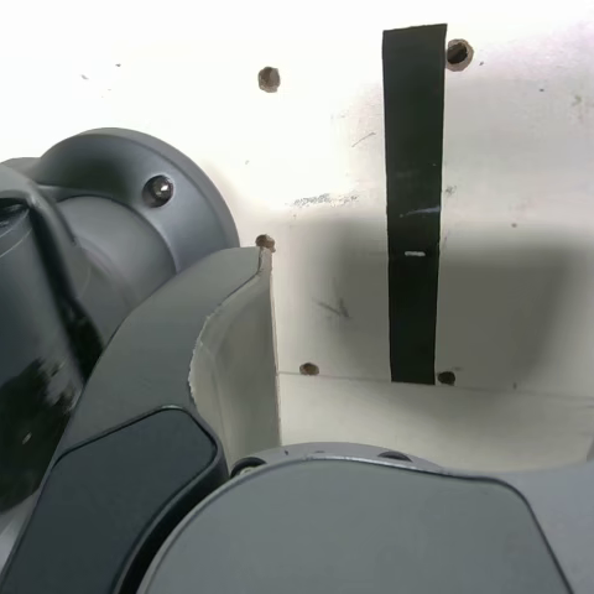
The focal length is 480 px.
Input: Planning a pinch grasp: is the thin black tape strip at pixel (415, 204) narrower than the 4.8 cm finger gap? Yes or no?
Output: yes
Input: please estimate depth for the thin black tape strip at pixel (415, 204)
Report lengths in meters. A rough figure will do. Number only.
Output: 0.18
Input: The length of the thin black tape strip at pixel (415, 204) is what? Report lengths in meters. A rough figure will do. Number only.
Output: 0.15
